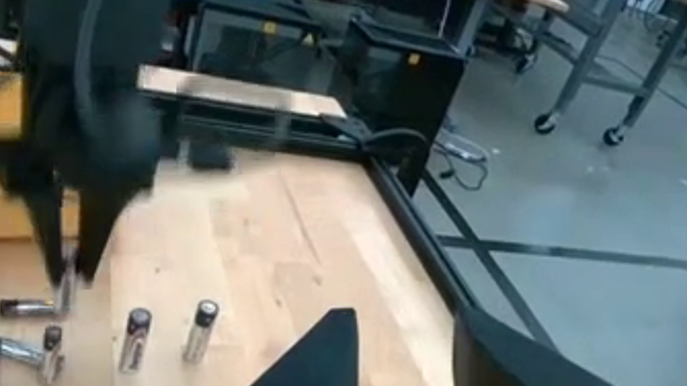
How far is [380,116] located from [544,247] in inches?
33.30

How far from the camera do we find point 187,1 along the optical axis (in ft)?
7.929

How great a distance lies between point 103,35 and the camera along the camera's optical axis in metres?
0.281

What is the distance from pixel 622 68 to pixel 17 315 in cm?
464.4

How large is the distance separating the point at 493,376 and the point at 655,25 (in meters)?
5.881

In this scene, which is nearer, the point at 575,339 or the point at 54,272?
the point at 54,272

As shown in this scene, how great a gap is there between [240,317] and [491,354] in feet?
1.438

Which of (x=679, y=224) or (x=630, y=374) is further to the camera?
(x=679, y=224)

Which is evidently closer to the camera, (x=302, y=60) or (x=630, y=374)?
(x=630, y=374)

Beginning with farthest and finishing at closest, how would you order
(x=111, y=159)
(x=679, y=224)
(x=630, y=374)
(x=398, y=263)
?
(x=679, y=224) → (x=630, y=374) → (x=398, y=263) → (x=111, y=159)

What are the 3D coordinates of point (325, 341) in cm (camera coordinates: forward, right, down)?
(9.0, -0.3, 2.0)

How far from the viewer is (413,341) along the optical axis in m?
0.547

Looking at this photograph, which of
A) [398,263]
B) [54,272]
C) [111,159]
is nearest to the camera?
[111,159]

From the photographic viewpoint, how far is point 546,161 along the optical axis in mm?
3490

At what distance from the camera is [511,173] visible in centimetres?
318.2

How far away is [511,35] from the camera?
15.753ft

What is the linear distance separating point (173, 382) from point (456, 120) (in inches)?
128.19

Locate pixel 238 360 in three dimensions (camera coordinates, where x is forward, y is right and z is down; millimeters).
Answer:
(468, -75, 120)

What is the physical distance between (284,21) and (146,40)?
2.159 m

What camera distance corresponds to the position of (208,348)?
46.9 cm

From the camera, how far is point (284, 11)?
2.448 meters

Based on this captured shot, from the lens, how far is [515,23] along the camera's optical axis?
4653 mm

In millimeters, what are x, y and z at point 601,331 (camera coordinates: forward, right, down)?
(2255, 892, 480)
